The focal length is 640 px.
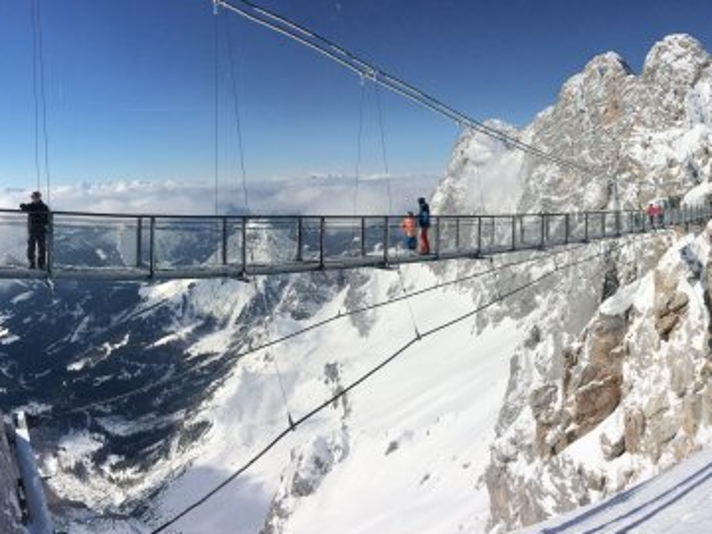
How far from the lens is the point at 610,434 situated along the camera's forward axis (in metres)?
34.8

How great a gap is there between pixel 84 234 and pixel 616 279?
5434 cm

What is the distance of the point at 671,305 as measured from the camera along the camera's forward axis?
30.0 meters

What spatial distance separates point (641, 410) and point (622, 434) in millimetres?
3527

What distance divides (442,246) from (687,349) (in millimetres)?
13590

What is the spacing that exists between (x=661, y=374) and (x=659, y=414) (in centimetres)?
192

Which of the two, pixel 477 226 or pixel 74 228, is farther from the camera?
pixel 477 226

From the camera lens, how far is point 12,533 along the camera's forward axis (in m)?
6.53

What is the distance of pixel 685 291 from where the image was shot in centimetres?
2925

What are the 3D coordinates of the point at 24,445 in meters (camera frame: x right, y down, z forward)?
(-3.81, 2.06, 7.39)

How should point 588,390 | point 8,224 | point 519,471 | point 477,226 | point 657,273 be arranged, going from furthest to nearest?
point 519,471
point 588,390
point 657,273
point 477,226
point 8,224

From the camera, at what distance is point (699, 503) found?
778 centimetres

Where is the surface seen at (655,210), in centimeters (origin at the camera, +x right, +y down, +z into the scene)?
(1643, -311, 3548)

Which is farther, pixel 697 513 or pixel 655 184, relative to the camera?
pixel 655 184

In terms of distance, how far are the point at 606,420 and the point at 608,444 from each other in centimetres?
292

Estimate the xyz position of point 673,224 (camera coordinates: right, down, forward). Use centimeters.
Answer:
(1645, -222, 3355)

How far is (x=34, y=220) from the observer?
1092cm

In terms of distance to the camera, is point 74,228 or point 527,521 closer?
point 74,228

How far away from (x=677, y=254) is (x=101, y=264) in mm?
27347

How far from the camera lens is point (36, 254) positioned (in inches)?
436

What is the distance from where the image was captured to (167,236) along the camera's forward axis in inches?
487

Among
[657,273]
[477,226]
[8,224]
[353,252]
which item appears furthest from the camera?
[657,273]

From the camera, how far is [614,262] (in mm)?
61968
